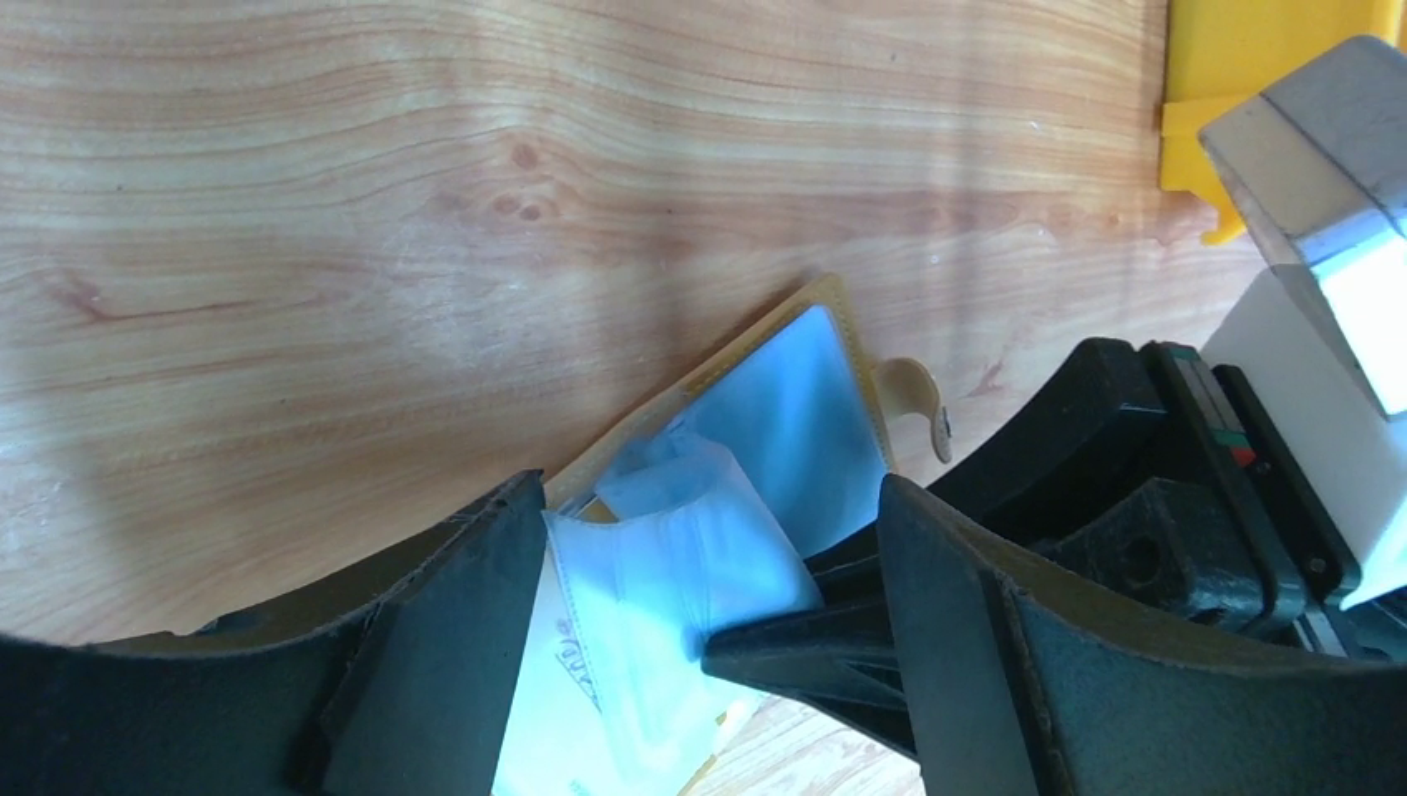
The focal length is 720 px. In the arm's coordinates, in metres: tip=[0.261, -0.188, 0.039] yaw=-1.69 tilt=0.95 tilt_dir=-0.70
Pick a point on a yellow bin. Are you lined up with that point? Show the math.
Yellow bin: at (1243, 42)
Where the gripper would land, going straight down: (655, 470)
Offset right in the image: about 0.273 m
Offset up in the image: about 0.149 m
Image right, in the arm's axes = (cos(yaw), sin(yaw)) = (cos(-1.69), sin(-1.69)) = (-0.119, -0.993)
Image up, in the arm's axes = (-sin(yaw), cos(yaw)) = (0.993, -0.119)
Move = offset right * image right + offset up * image up = 0.273 * (-0.119, -0.993) + 0.149 * (0.993, -0.119) = (0.115, -0.289) m
Goal = tip + move = (0.261, -0.188) + (0.115, -0.289) = (0.376, -0.477) m
Distance to move = sqrt(0.115^2 + (-0.289)^2) = 0.311 m
Lined up (within 0.02 m)? 0.311 >= 0.02, so no
